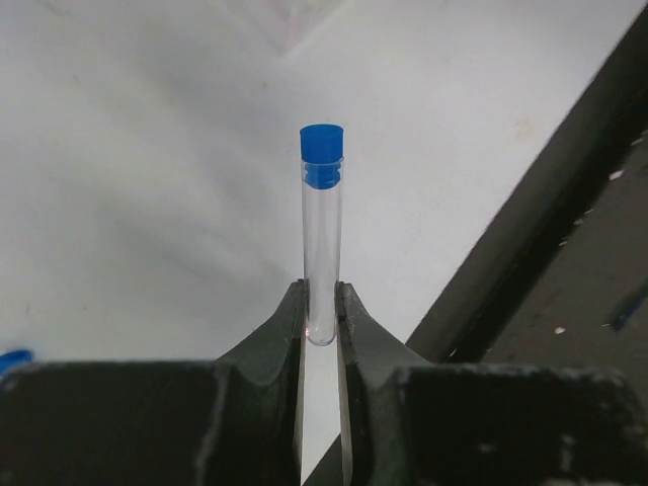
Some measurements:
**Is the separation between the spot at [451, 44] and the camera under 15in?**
yes

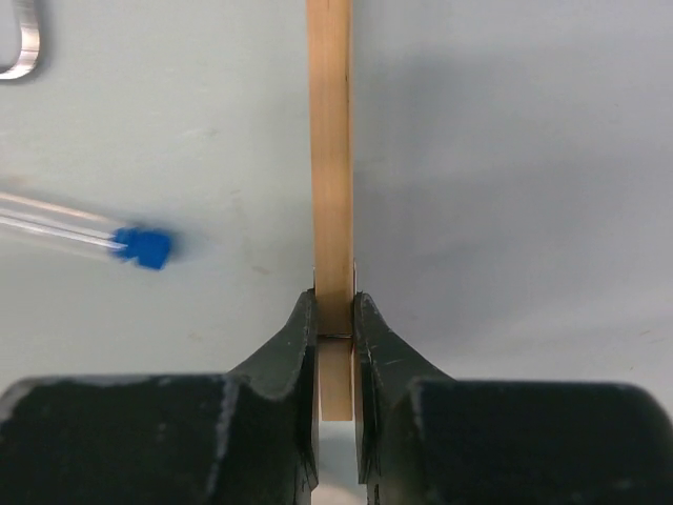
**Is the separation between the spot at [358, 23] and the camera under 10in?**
yes

